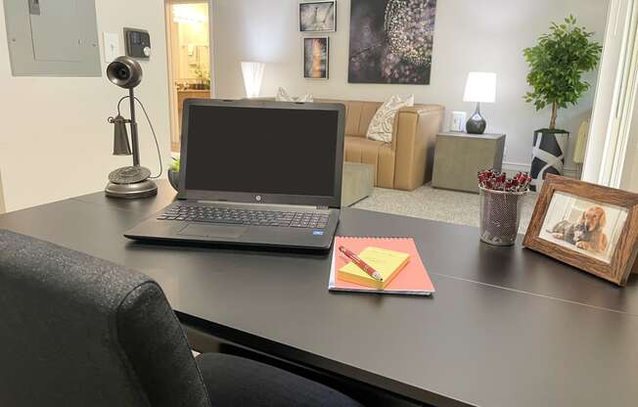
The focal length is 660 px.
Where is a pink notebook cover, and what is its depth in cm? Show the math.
Pixel: (399, 283)
Endpoints: (333, 257), (429, 276)
Size in pixels = sqrt((429 - 333)**2 + (276 - 257)**2) = 98 px
Real size ~ 16.3 cm
Depth = focal length * real size / size in pixels = 660 * 16.3 / 98 = 109.8 cm
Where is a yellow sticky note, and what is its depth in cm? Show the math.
Pixel: (379, 264)
Endpoints: (338, 277), (409, 257)
Size in pixels = sqrt((409 - 338)**2 + (277 - 257)**2) = 74 px
Real size ~ 12.5 cm
Depth = focal length * real size / size in pixels = 660 * 12.5 / 74 = 111.5 cm
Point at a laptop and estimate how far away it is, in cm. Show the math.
Pixel: (255, 175)
Endpoints: (124, 234), (341, 148)
Size in pixels = sqrt((341 - 124)**2 + (234 - 148)**2) = 233 px
Real size ~ 49.6 cm
Depth = focal length * real size / size in pixels = 660 * 49.6 / 233 = 140.5 cm
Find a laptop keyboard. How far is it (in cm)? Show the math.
Pixel: (244, 217)
Endpoints: (159, 215), (326, 221)
Size in pixels = sqrt((326 - 159)**2 + (221 - 215)**2) = 167 px
Real size ~ 33.3 cm
Depth = focal length * real size / size in pixels = 660 * 33.3 / 167 = 131.6 cm
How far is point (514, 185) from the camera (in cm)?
122.8
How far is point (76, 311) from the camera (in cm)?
69.2
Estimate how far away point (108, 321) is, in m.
0.680
